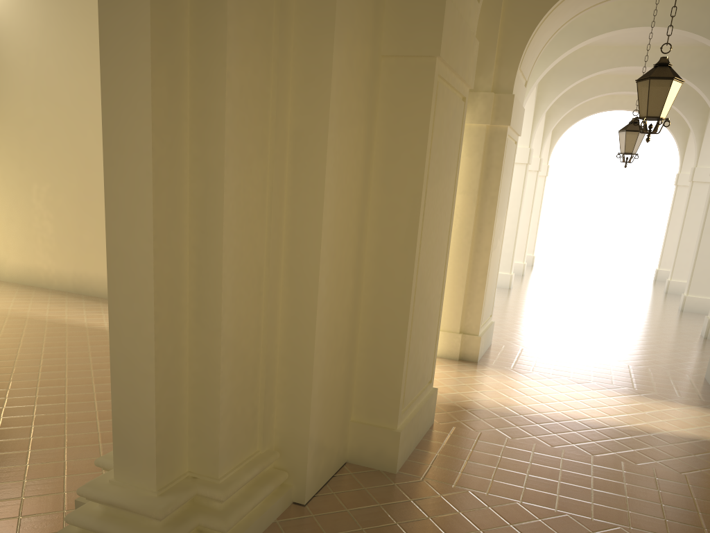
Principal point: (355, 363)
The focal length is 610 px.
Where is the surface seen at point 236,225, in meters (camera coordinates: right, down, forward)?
(-0.77, -0.89, 3.93)

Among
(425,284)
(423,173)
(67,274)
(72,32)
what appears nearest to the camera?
(423,173)

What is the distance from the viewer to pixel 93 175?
1163cm

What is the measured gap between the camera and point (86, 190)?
11.8 meters

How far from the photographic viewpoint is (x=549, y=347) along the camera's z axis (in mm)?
11202

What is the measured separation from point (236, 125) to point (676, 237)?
77.0 feet

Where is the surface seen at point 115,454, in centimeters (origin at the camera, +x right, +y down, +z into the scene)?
(-162, 62, 409)

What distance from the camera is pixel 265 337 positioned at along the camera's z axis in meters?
4.51

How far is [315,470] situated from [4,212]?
11033 millimetres

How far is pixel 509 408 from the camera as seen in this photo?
25.4ft

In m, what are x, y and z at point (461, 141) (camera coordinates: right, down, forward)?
(1.07, -2.23, 6.11)

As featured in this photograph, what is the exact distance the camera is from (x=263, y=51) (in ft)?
12.7

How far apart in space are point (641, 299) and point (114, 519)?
58.1 ft

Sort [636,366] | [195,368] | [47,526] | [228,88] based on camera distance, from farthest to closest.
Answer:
[636,366] > [47,526] > [195,368] > [228,88]

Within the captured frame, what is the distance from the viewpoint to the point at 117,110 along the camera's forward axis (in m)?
3.46

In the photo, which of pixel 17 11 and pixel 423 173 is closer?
pixel 423 173

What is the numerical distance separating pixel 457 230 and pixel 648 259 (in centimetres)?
2830

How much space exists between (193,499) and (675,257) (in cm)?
1990

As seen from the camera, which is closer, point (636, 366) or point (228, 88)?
point (228, 88)

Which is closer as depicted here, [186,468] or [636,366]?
[186,468]

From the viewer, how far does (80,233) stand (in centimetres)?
1206

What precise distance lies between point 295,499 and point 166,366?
1.71 m

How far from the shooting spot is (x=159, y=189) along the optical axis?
11.7ft
